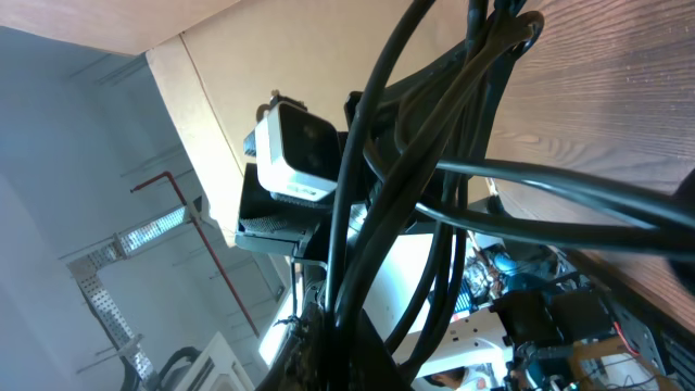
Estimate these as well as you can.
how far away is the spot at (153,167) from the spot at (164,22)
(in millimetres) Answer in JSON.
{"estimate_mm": 2873}

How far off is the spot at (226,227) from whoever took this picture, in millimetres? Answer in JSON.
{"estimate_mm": 1144}

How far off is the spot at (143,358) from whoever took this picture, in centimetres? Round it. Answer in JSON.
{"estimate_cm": 216}

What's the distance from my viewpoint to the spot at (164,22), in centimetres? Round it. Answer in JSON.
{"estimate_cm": 87}

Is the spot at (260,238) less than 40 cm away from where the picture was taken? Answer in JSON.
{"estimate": true}

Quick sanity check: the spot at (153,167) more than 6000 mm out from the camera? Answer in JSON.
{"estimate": false}

